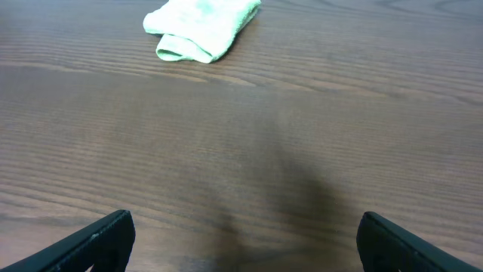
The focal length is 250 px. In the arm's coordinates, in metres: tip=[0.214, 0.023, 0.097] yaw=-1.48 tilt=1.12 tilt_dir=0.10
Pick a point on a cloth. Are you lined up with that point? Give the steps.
Cloth: at (200, 23)
Spot straight below the gripper: below the picture
Offset right in the picture ≈ -0.062 m
Offset up in the picture ≈ 0.300 m
Picture right, in the arm's axes = (cos(yaw), sin(yaw)) = (cos(-1.48), sin(-1.48)) = (0.091, -0.996)
Picture up, in the arm's axes = (-sin(yaw), cos(yaw)) = (0.996, 0.091)
Move = offset right × picture right + offset up × picture up = -0.062 × (0.091, -0.996) + 0.300 × (0.996, 0.091) = (0.293, 0.089) m
Target = tip + move = (0.214, 0.023) + (0.293, 0.089) = (0.507, 0.112) m
Distance to move = √(0.293² + 0.089²) = 0.306 m
Lined up (within 0.02 m)? 0.306 ≥ 0.02, so no
